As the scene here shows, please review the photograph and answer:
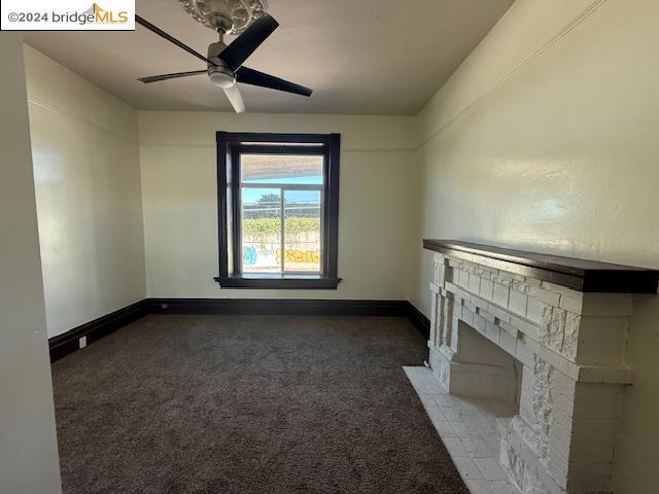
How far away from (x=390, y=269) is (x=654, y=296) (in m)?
2.91

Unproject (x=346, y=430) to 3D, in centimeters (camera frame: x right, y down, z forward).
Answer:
(11, 115, 179)

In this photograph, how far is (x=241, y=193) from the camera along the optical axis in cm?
395

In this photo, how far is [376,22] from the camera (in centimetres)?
194

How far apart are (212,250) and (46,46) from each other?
7.75 feet

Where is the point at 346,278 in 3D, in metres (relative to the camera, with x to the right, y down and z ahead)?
(0.23, 0.43, 3.89)

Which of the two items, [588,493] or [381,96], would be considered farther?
[381,96]

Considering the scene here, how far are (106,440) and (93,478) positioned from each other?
26 cm

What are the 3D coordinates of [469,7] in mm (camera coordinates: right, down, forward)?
(880, -1510, 1802)

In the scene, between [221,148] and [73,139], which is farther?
[221,148]

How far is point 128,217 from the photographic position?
3.49m

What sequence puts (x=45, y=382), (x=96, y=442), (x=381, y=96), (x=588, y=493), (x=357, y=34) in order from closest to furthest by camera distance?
(x=45, y=382) → (x=588, y=493) → (x=96, y=442) → (x=357, y=34) → (x=381, y=96)

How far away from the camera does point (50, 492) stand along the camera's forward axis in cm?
79

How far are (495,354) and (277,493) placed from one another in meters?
1.76

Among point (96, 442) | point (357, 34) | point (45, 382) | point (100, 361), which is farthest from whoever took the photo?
point (100, 361)

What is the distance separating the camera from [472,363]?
2.19 m

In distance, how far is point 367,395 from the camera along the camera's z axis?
7.04 feet

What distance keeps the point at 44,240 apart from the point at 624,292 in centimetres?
378

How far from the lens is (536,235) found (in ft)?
5.15

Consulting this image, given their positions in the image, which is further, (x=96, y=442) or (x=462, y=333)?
(x=462, y=333)

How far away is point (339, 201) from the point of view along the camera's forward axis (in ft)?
12.5

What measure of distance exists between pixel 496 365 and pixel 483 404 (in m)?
0.30

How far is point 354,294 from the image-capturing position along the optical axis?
12.8ft
